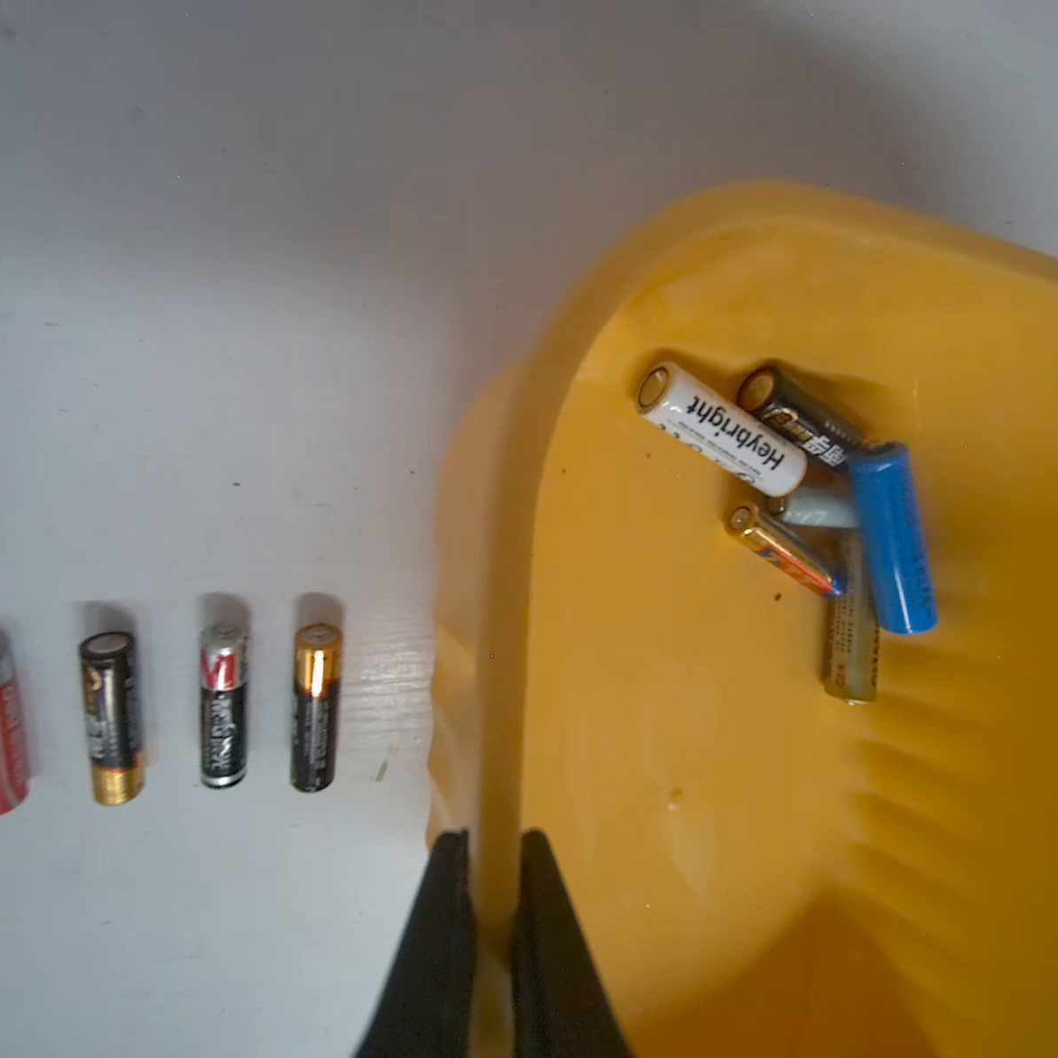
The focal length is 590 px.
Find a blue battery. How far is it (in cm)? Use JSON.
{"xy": [882, 475], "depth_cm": 15.3}
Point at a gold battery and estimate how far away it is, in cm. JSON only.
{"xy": [852, 622], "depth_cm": 17.6}
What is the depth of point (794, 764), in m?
0.19
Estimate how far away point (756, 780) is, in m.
0.19
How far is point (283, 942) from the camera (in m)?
0.22
